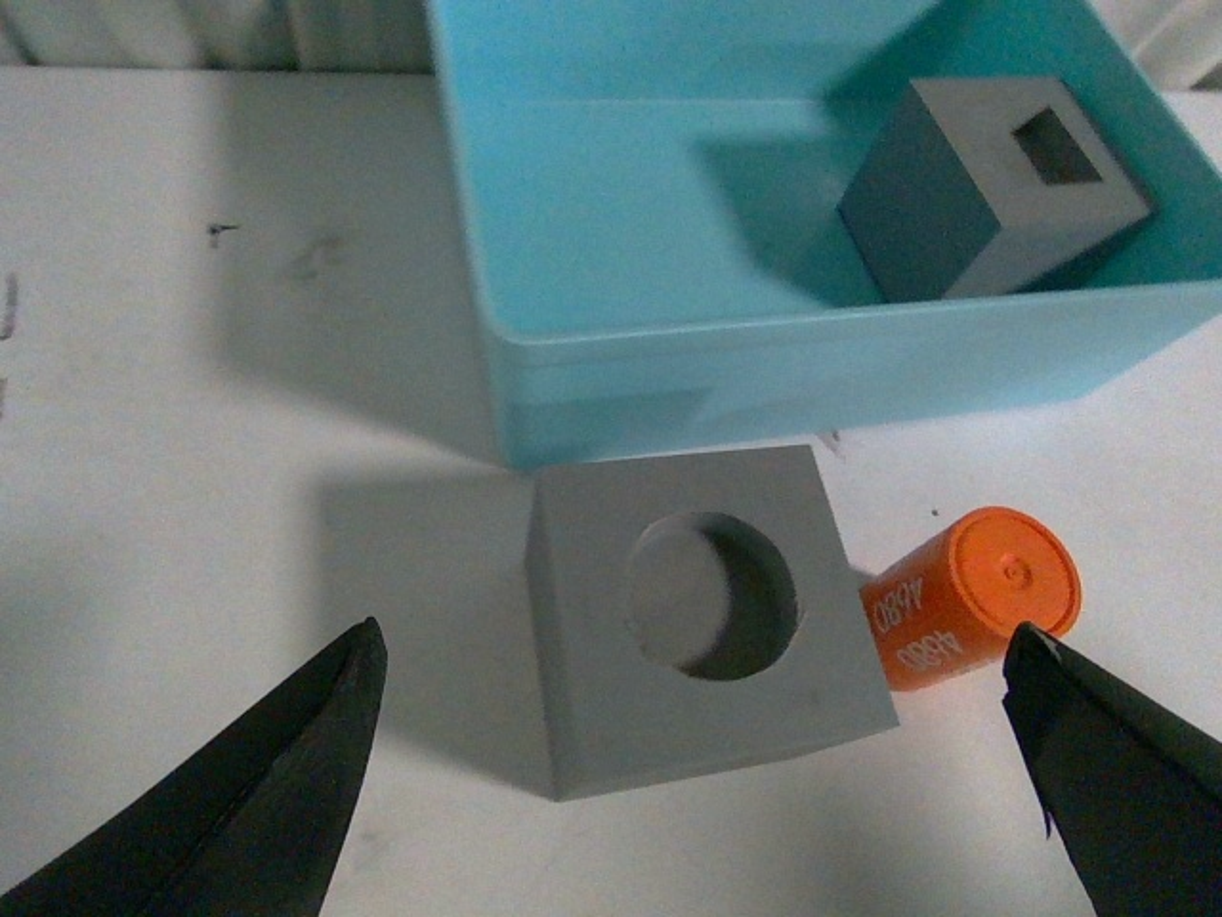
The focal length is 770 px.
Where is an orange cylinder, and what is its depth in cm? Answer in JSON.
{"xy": [944, 612], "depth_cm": 23.6}
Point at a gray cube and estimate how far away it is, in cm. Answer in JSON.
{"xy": [986, 182], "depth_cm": 31.4}
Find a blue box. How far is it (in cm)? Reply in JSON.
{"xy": [659, 153], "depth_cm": 40.8}
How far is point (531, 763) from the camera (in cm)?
26.2
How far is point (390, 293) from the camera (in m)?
0.343
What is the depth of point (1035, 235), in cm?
31.3
